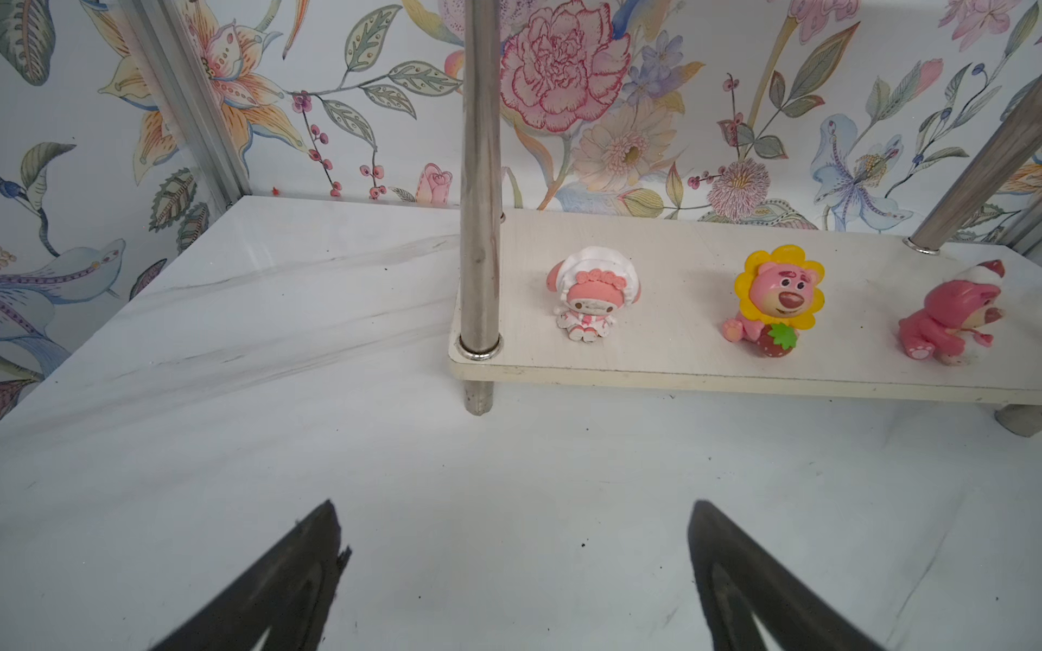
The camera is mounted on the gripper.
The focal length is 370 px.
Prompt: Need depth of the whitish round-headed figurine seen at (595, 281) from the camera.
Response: Approximately 21.9 cm.

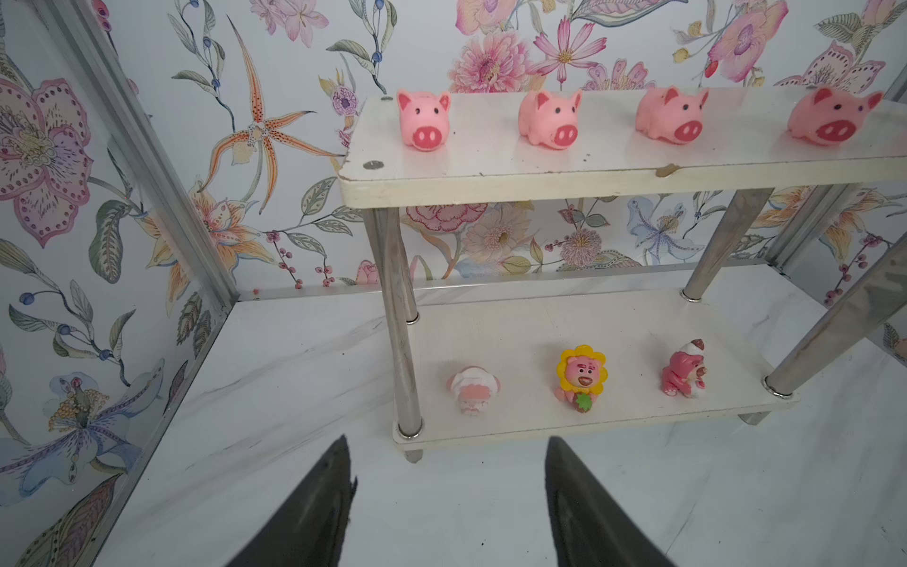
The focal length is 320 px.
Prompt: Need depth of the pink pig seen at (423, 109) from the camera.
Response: Approximately 18.7 cm.

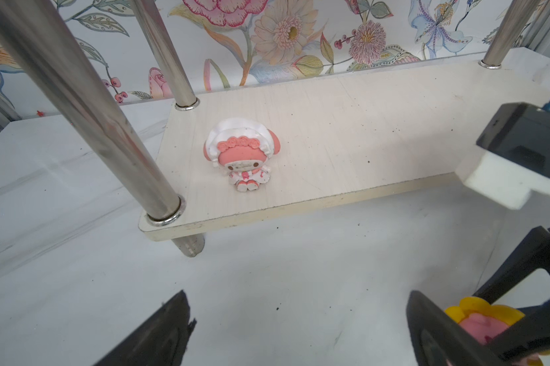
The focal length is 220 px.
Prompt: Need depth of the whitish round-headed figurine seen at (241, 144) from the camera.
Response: Approximately 16.5 cm.

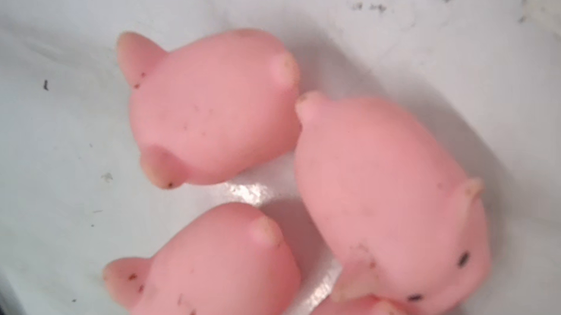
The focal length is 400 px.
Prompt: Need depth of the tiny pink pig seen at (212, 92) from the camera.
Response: Approximately 8.6 cm.

